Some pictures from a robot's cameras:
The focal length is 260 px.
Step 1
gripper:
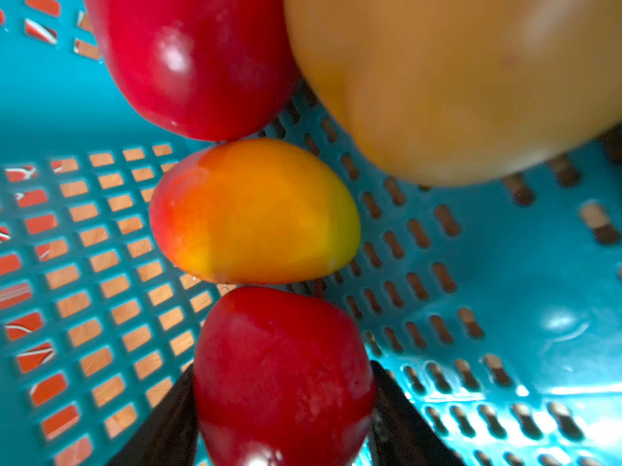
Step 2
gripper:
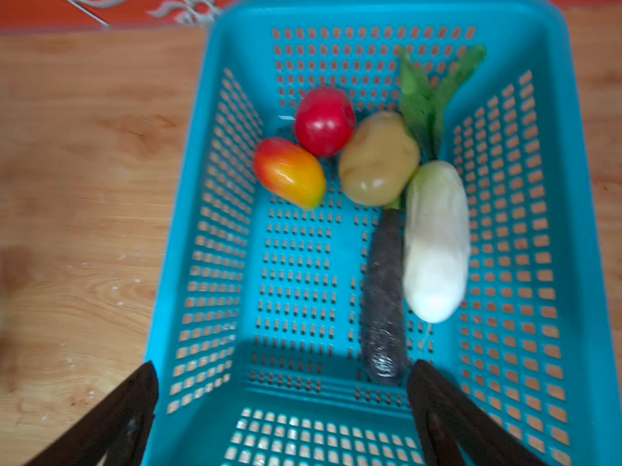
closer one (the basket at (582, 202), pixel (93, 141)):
basket at (582, 202)
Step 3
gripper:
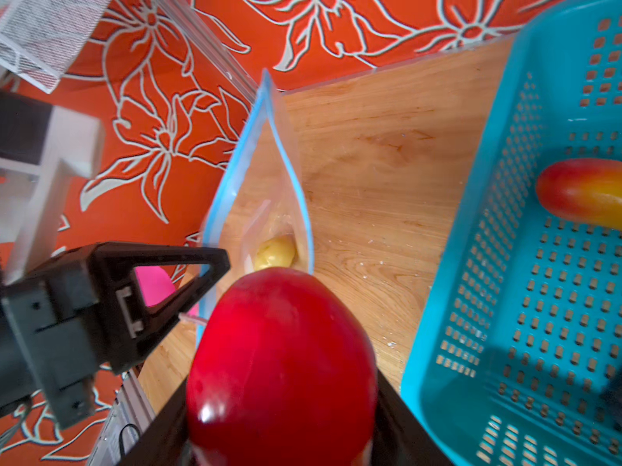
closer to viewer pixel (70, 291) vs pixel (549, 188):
pixel (70, 291)
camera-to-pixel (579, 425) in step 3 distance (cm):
22.7
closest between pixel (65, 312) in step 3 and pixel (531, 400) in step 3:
pixel (65, 312) in step 3
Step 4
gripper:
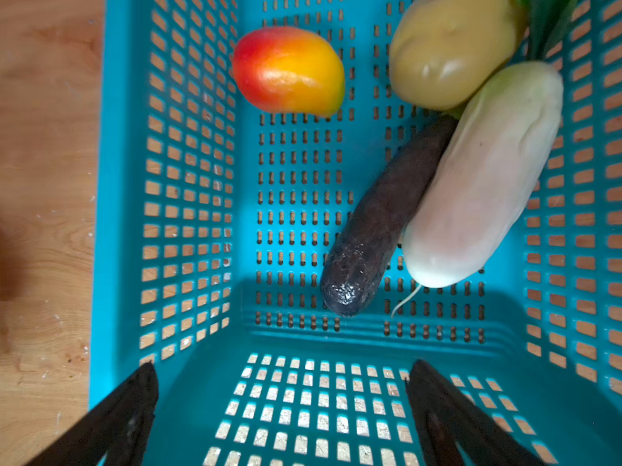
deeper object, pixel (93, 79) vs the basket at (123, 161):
pixel (93, 79)
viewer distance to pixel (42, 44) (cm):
23.3
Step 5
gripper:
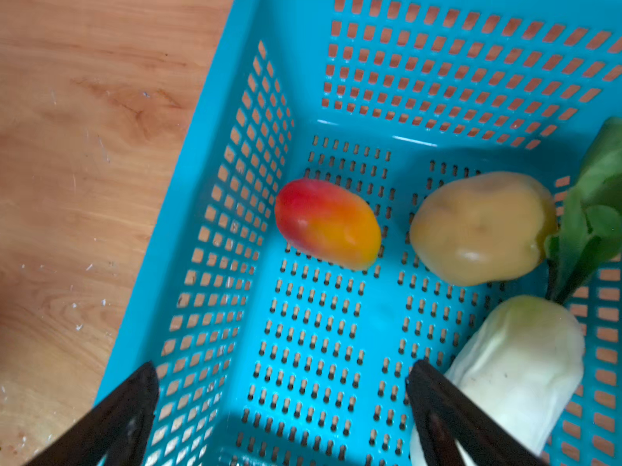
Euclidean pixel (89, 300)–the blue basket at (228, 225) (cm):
16.4
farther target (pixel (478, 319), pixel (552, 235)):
pixel (478, 319)
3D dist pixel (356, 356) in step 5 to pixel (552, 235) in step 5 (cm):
13.9
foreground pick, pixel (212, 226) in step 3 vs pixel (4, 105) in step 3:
pixel (4, 105) in step 3
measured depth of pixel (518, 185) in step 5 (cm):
17.5
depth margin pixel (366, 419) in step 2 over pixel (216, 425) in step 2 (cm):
3.8
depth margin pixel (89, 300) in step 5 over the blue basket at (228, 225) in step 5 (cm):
5.8
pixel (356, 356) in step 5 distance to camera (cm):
20.3
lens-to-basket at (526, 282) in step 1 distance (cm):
8.0
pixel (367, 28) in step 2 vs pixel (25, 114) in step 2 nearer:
pixel (367, 28) in step 2
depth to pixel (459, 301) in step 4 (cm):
20.1
